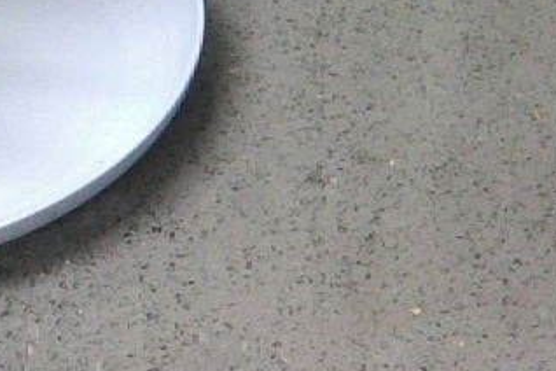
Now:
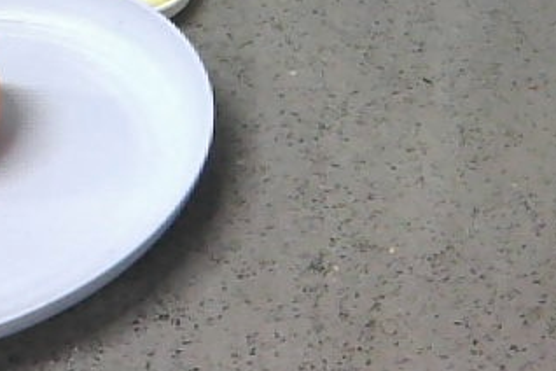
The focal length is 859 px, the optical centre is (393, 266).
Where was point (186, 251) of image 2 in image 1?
[178, 162]
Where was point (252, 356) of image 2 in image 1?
[249, 269]
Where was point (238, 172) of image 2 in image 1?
[231, 81]
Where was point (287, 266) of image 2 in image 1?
[284, 178]
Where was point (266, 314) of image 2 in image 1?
[263, 226]
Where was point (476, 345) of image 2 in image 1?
[478, 259]
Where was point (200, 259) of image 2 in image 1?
[193, 171]
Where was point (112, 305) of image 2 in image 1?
[103, 217]
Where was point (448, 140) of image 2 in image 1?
[451, 49]
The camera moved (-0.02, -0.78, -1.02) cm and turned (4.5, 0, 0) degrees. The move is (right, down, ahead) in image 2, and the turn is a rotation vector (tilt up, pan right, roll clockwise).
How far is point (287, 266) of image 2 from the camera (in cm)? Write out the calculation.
Same point in image 1: (284, 178)
Lens distortion: small
With the camera's turn undone = (284, 178) rotated by (-4.5, 0, 0) degrees = (285, 246)
Parallax in y = 246 - 266 = -20 px
Pixels from centre = 246 - 266 = -20 px
Depth = (focal length × move down - pixels from centre × move ahead) / parallax = (859 × (-0.78) - (-20) × (-1.02)) / (-20) = (-670.02 - 20.4) / (-20) = -690.42 / (-20) = 34.5 cm
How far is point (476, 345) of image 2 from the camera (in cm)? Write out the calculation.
Same point in image 1: (478, 259)
Lens distortion: small
With the camera's turn undone = (478, 259) rotated by (-4.5, 0, 0) degrees = (478, 327)
Parallax in y = 327 - 345 = -18 px
Pixels from centre = 327 - 266 = 61 px
Depth = (focal length × move down - pixels from centre × move ahead) / parallax = (859 × (-0.78) - 61 × (-1.02)) / (-18) = (-670.02 - (-62.22)) / (-18) = -607.8 / (-18) = 33.8 cm
